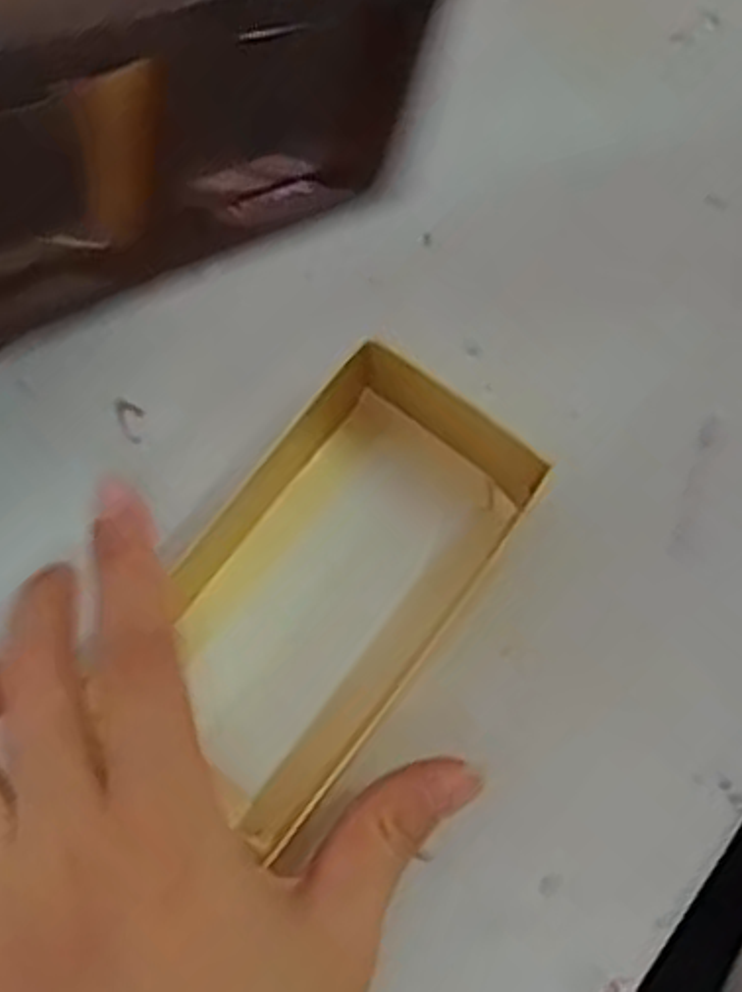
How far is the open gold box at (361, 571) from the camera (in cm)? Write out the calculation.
Opposite edges: (518, 439), (233, 825)
Actual size ≈ 11.8 cm
Size in the image = √((518 − 233)² + (825 − 439)²) = 480 px
Focal length ≈ 1150 px
Depth = focal length × actual size / size in the image = 1150 × 11.8 / 480 = 28.3 cm
